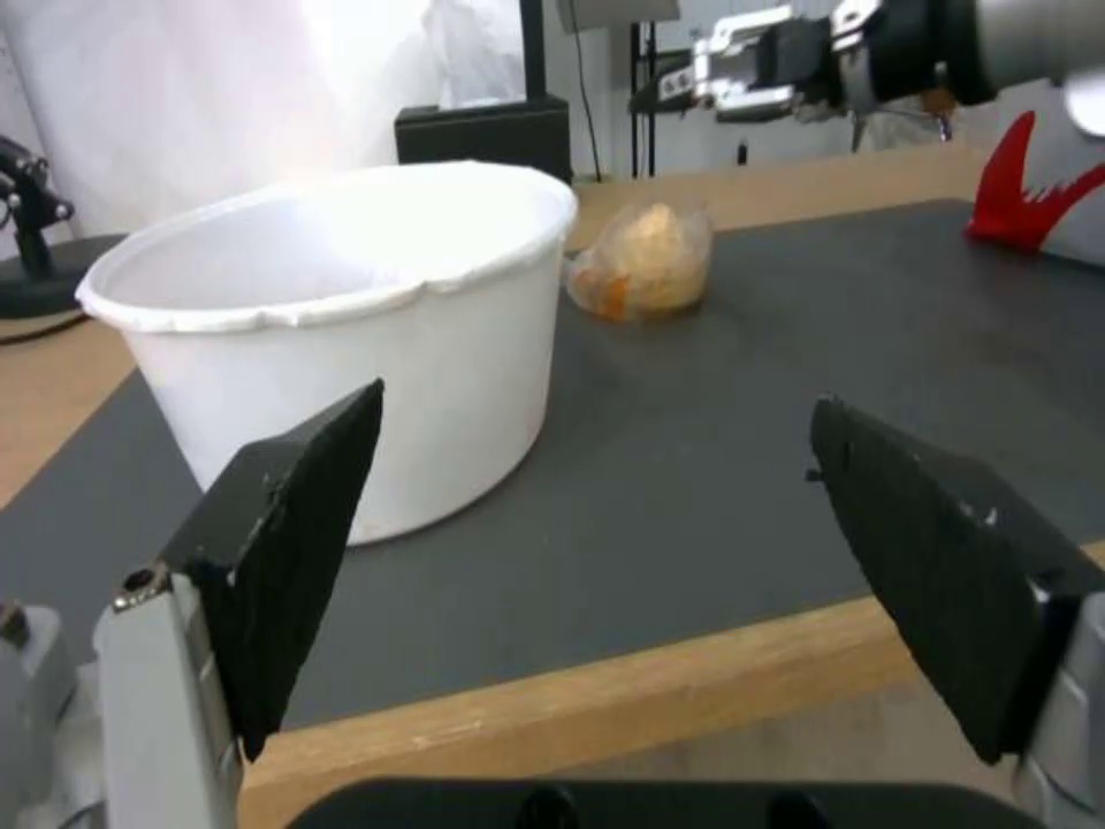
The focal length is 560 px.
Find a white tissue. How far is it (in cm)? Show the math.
Position in the image: (473, 36)
Opposite edges: (435, 55), (521, 48)
Apparent size = √((521 − 435)² + (55 − 48)²) = 86 px
Actual size ≈ 10.1 cm
Depth = focal length × actual size ÷ apparent size = 560 × 10.1 ÷ 86 = 65.8 cm
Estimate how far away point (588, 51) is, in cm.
283.4
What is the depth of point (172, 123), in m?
0.693
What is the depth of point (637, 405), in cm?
31.8
